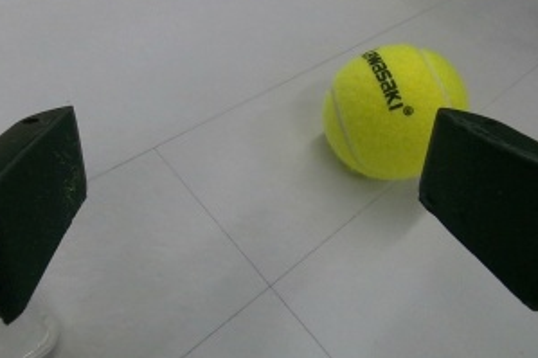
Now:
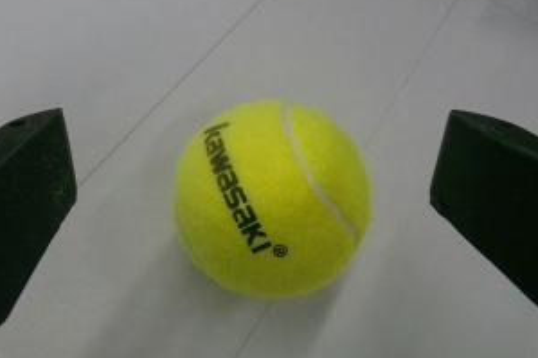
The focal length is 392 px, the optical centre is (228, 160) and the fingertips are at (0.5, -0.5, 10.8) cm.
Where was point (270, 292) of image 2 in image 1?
[392, 152]
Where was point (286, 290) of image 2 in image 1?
[404, 151]
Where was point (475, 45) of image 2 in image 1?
out of view
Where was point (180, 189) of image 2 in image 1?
[342, 80]
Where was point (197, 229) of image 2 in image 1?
[351, 99]
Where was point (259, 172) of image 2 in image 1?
[403, 63]
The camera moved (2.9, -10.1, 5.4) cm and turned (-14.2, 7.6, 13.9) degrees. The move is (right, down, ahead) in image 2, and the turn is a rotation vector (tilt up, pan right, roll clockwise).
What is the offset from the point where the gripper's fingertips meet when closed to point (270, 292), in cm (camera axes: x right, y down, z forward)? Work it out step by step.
In image 1: (392, 152)
Lens distortion: small
With the camera's turn undone = (392, 152) rotated by (14.2, -7.6, -13.9) degrees = (322, 22)
Disparity in y = 22 − 292 = -270 px
Pixels from centre = 22 − 160 = -138 px
Depth = (focal length × move down − pixels from centre × move ahead) / disparity = (392 × (-10.1) − (-138) × 5.4) / (-270) = (-3959.2 − (-745.2)) / (-270) = -3214 / (-270) = 11.9 cm
Right of the camera = (x − centre x) × depth / focal length = (270 − 228) × 11.9 / 392 = 1.3 cm
Down from the camera = (y − centre y) × depth / focal length = (292 − 160) × 11.9 / 392 = 4.0 cm
Offset = (right, down, depth) − fingertips = (1.3, 4.0, 11.9) − (0.5, -0.5, 10.8) = (0.8, 4.5, 1.1) cm
If I closed now, would that point be between the fingertips? no
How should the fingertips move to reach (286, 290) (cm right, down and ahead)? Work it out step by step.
In image 1: (404, 151)
Lens distortion: small
With the camera's turn undone = (404, 151) rotated by (14.2, -7.6, -13.9) degrees = (333, 18)
Disparity in y = 18 − 290 = -272 px
Pixels from centre = 18 − 160 = -142 px
Depth = (focal length × move down − pixels from centre × move ahead) / disparity = (392 × (-10.1) − (-142) × 5.4) / (-272) = (-3959.2 − (-766.8)) / (-272) = -3192.4 / (-272) = 11.7 cm
Right of the camera = (x − centre x) × depth / focal length = (286 − 228) × 11.7 / 392 = 1.7 cm
Down from the camera = (y − centre y) × depth / focal length = (290 − 160) × 11.7 / 392 = 3.9 cm
Offset = (right, down, depth) − fingertips = (1.7, 3.9, 11.7) − (0.5, -0.5, 10.8) = (1.2, 4.4, 0.9) cm
If I closed now, would that point be between the fingertips? no
